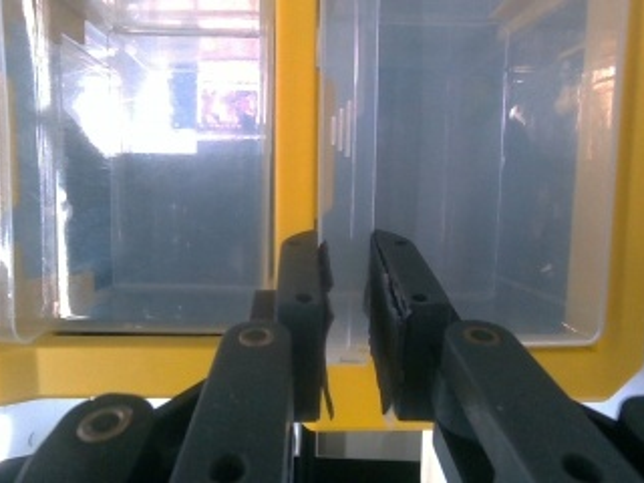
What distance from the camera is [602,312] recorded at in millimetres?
131

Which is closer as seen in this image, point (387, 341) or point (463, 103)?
point (387, 341)

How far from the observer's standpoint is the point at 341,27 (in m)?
0.097

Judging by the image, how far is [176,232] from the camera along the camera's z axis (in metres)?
0.125

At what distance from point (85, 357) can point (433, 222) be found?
10.7 centimetres

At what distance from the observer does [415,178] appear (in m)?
0.118

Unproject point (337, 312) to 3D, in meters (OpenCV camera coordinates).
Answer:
(0.003, 0.016, 0.100)

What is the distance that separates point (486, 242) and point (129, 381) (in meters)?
0.108

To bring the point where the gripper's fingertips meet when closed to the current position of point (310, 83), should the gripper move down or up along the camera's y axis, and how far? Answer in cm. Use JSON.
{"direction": "up", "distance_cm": 4.5}

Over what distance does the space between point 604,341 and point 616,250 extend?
0.027 meters

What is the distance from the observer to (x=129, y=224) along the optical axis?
0.124 metres

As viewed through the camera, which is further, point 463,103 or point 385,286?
point 463,103

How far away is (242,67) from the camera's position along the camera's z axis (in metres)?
0.120

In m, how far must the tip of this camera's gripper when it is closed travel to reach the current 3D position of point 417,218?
0.025

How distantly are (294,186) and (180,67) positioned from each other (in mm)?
48

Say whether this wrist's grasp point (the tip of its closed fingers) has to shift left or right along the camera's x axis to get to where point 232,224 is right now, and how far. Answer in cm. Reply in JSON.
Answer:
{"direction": "left", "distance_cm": 3.1}

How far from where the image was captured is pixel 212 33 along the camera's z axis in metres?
0.117

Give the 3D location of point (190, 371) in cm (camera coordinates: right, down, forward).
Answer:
(-3.5, 3.5, 11.5)

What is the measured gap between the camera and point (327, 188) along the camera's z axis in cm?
10.0

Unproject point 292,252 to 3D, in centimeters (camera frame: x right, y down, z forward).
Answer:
(-0.7, 0.2, 9.7)

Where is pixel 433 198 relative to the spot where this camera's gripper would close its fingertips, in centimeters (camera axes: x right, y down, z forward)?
(2.5, -1.8, 0.6)

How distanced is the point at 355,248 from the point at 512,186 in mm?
50

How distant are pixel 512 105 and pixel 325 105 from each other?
5.2 centimetres

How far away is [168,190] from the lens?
4.90 inches
